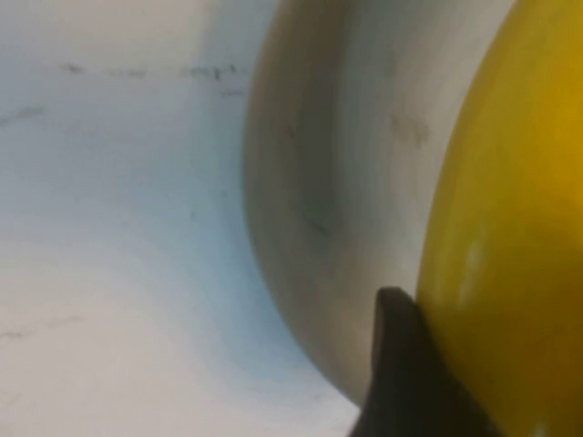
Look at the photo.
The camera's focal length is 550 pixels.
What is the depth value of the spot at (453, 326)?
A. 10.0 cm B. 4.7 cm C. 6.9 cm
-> A
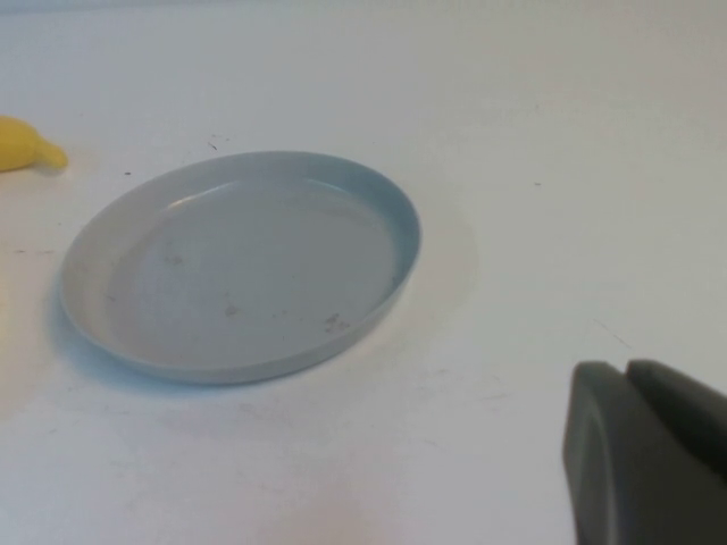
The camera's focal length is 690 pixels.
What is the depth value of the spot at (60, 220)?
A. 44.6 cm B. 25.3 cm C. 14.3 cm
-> A
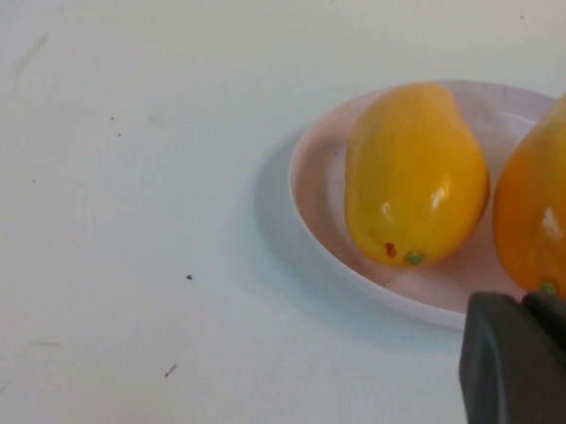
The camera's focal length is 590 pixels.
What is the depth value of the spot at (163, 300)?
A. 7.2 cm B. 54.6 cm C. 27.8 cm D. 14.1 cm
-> C
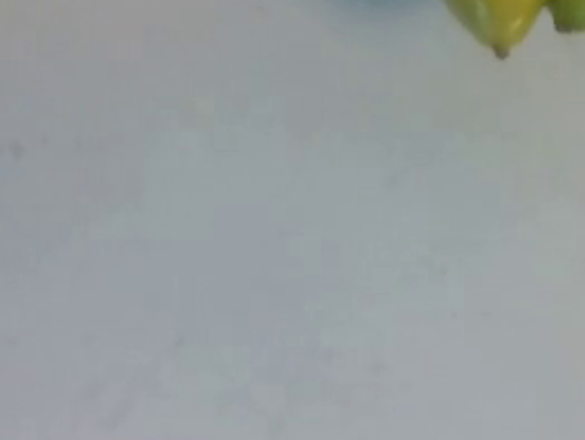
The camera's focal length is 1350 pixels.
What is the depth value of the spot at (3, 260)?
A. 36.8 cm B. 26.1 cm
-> A
